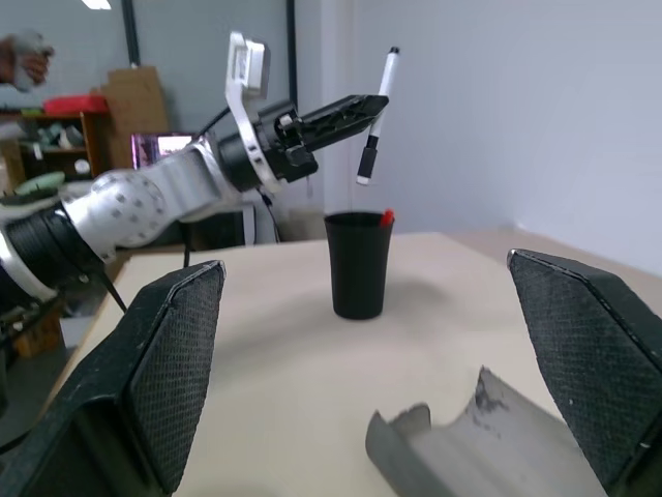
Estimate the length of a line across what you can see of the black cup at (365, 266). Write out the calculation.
True span ≈ 6.4 cm
Opposite edges: (331, 266), (386, 266)
Span in pixels = 386 - 331 = 55 px
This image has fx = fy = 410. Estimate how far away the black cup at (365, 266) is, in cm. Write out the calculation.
Depth = focal length × true span / span in pixels = 410 × 6.4 / 55 = 47.7 cm
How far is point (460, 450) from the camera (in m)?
0.281
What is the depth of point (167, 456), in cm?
6.5
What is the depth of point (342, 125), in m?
0.323
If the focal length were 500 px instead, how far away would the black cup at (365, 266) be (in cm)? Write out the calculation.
Depth = focal length × true span / span in pixels = 500 × 6.4 / 55 = 58.2 cm
